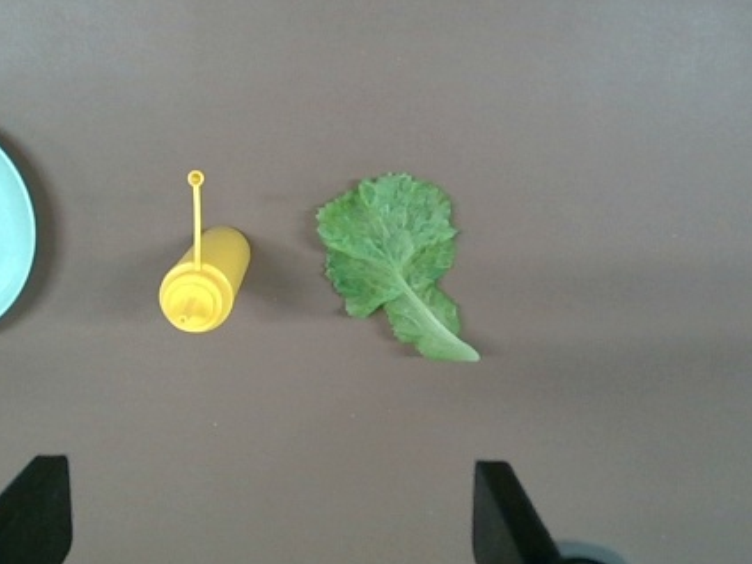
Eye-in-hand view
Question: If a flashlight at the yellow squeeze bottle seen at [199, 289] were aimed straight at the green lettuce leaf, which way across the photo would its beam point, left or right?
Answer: Right

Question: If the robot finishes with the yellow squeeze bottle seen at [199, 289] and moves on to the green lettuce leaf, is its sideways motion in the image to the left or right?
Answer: Right

